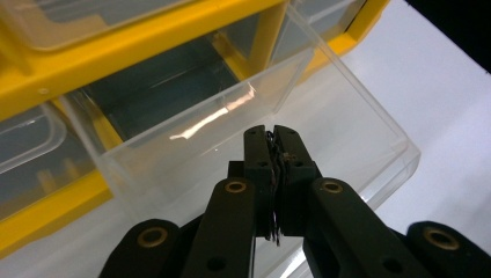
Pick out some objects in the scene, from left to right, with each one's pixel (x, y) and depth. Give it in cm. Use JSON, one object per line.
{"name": "yellow storage cabinet", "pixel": [29, 77], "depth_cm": 8.0}
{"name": "clear plastic drawer", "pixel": [39, 155], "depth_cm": 9.7}
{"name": "clear plastic drawer", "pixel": [162, 131], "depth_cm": 10.6}

